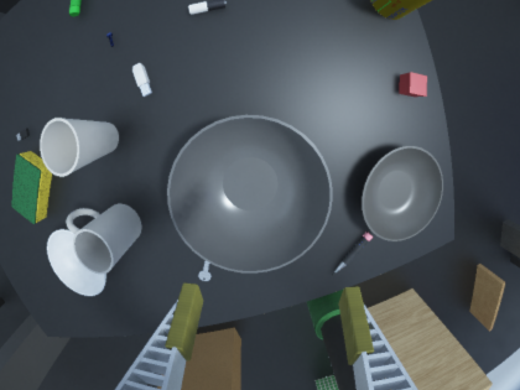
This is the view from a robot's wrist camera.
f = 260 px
Prompt: How far above or below the gripper's pointing line does the battery sit in the in-hand camera? Tell me briefly.
Response: It's 0.147 meters up.

Prompt: Along the hand's own axes, what displacement gets it to the plug at (141,78)? Tell me briefly.
Response: Looks like 0.184 meters left, 0.058 meters up and 0.267 meters forward.

Prompt: Say the move that gets the fingers lined up with the cup at (65,144). Tell me briefly.
Response: Roughly 0.275 meters left and 0.002 meters up.

Prompt: Relative to where the hand is now, is the key left or right? Tell me briefly.
Response: Left for the key.

